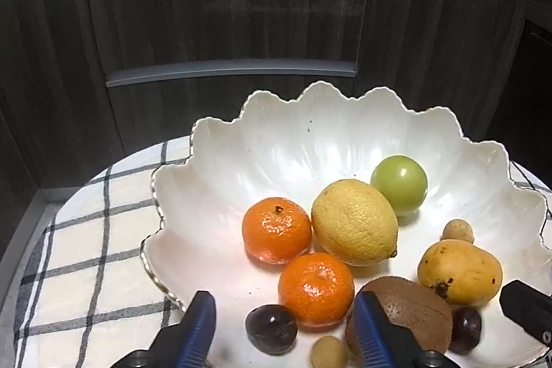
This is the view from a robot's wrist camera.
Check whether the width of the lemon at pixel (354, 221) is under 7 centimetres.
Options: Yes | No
Yes
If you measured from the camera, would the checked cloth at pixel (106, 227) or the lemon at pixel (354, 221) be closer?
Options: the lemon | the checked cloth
the lemon
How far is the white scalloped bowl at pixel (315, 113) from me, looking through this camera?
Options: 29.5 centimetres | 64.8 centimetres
29.5 centimetres
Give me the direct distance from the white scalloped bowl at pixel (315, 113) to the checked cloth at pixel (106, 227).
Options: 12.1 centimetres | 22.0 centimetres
22.0 centimetres
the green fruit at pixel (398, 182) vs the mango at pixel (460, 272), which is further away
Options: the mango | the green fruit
the green fruit
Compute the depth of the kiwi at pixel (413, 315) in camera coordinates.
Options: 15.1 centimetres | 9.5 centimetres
15.1 centimetres
